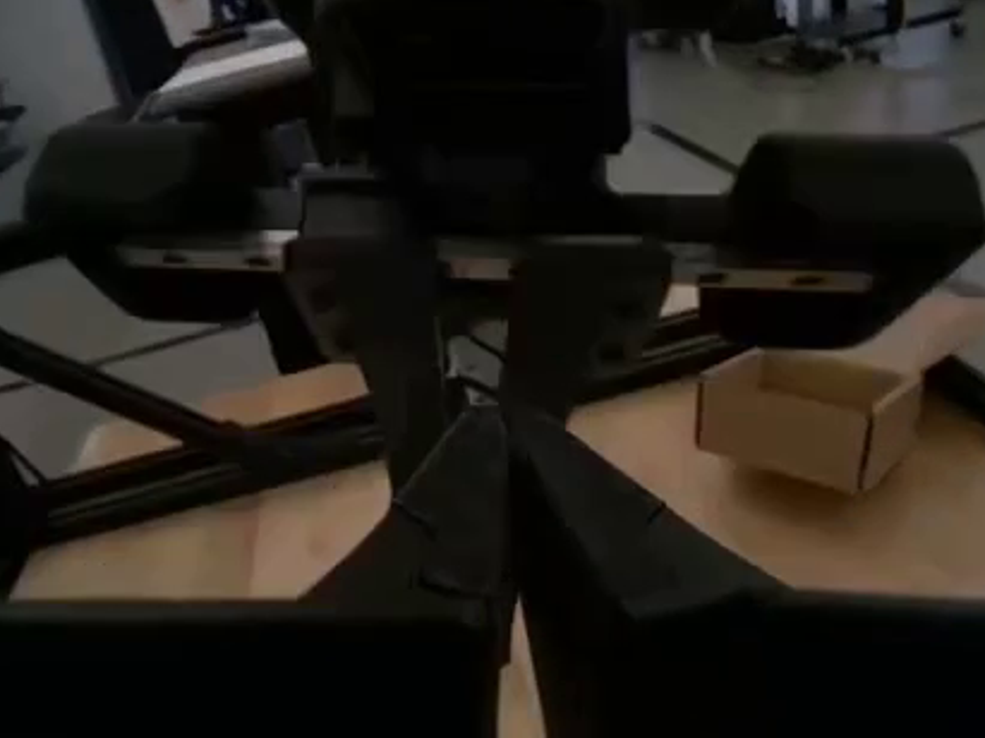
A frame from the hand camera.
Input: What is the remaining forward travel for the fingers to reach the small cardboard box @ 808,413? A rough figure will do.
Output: 12 in
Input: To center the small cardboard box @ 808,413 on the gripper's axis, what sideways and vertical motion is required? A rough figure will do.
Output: 9 in right, 6 in down
